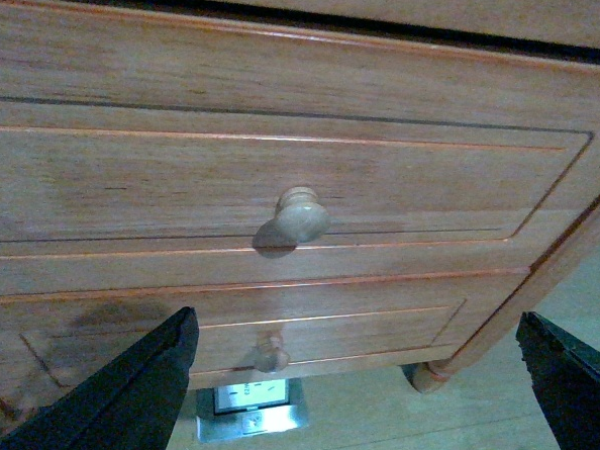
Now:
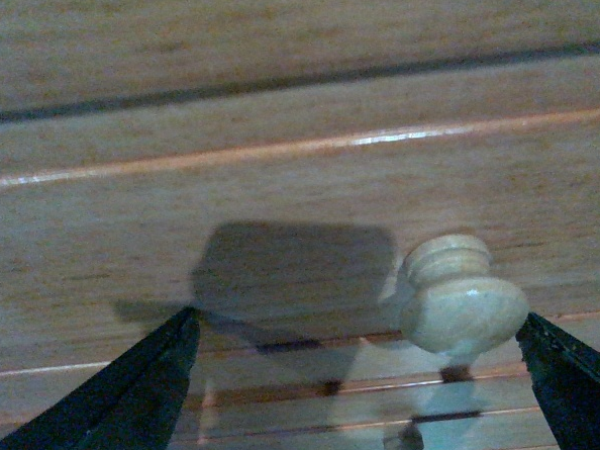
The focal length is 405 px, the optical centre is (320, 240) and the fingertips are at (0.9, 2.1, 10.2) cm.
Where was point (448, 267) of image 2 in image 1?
[297, 199]
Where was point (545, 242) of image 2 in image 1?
[344, 197]
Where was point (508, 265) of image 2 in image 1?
[328, 207]
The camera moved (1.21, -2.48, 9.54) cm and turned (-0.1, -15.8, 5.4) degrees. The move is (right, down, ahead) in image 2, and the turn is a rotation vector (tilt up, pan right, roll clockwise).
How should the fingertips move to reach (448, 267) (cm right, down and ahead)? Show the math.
Same point in image 1: (297, 199)
Lens distortion: small
Without the rotation = (297, 199) rotated by (0.1, 15.8, -5.4) degrees = (406, 194)
Shift in y = 194 - 267 = -73 px
Pixels from centre = 194 - 240 = -46 px
Depth = (focal length × move down - pixels from centre × move ahead) / shift = (405 × (-2.48) - (-46) × 9.54) / (-73) = (-1004.4 - (-438.84)) / (-73) = -565.56 / (-73) = 7.7 cm
Right of the camera = (x - centre x) × depth / focal length = (448 - 320) × 7.7 / 405 = 2.4 cm
Down from the camera = (y - centre y) × depth / focal length = (267 - 240) × 7.7 / 405 = 0.5 cm
Offset = (right, down, depth) - fingertips = (2.4, 0.5, 7.7) - (0.9, 2.1, 10.2) = (1.5, -1.6, -2.5) cm
If I closed now, would that point be between the fingertips? no
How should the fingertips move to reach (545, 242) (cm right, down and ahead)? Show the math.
Same point in image 1: (344, 197)
Lens distortion: small
Without the rotation = (344, 197) rotated by (0.1, 15.8, -5.4) degrees = (456, 186)
Shift in x = 456 - 545 = -89 px
Pixels from centre = 456 - 320 = 136 px
Depth = (focal length × move right - pixels from centre × move ahead) / shift = (405 × 1.21 - 136 × 9.54) / (-89) = (490.05 - 1297.44) / (-89) = -807.39 / (-89) = 9.1 cm
Right of the camera = (x - centre x) × depth / focal length = (545 - 320) × 9.1 / 405 = 5.1 cm
Down from the camera = (y - centre y) × depth / focal length = (242 - 240) × 9.1 / 405 = 0.0 cm
Offset = (right, down, depth) - fingertips = (5.1, 0.0, 9.1) - (0.9, 2.1, 10.2) = (4.2, -2.1, -1.1) cm
If I closed now, would that point be between the fingertips? no
